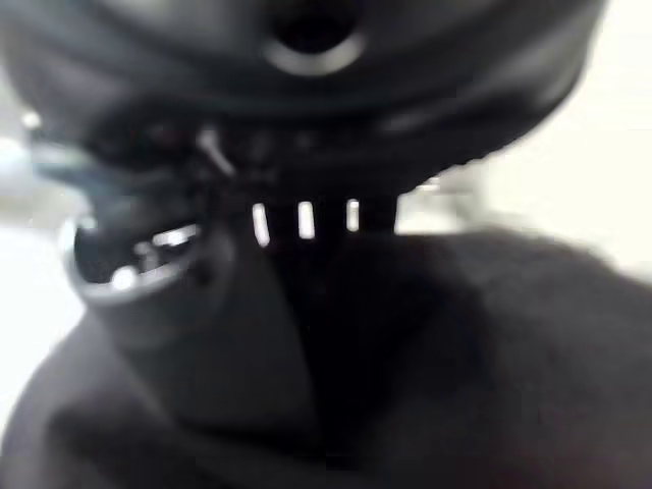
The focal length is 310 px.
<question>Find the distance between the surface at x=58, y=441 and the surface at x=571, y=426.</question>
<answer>114 mm</answer>
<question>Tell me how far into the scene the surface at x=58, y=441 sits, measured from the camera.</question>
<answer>70 mm</answer>
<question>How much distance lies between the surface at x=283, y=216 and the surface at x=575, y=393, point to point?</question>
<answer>89 mm</answer>
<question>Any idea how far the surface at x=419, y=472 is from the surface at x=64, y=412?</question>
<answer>83 mm</answer>
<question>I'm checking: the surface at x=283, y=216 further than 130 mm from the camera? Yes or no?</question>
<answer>No</answer>
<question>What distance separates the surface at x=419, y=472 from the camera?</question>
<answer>64 mm</answer>
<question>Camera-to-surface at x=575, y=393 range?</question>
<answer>69 mm</answer>
